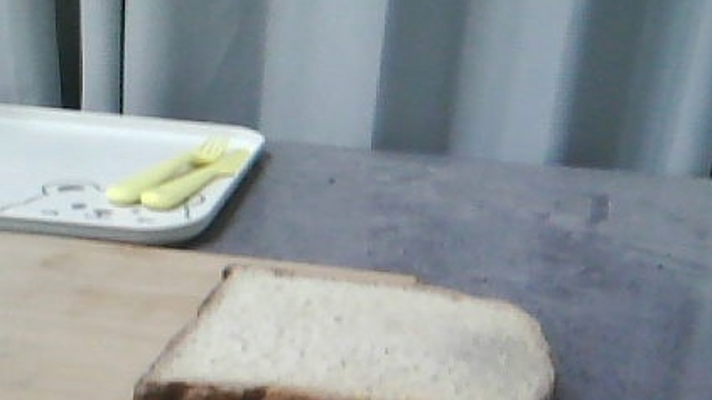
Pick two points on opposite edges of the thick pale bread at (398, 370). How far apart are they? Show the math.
Real size ≈ 13.6 cm
Endpoints: (168, 346), (552, 387)
Size in the image = √((552 - 168)² + (387 - 346)²) = 386 px
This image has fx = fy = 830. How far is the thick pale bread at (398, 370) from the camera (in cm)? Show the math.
Distance from the camera = focal length × real size / size in the image = 830 × 13.6 / 386 = 29.2 cm
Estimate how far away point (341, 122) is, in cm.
75.2
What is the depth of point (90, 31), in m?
0.721
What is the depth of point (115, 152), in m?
0.636
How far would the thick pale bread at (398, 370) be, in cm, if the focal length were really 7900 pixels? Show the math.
Distance from the camera = focal length × real size / size in the image = 7900 × 13.6 / 386 = 278.3 cm
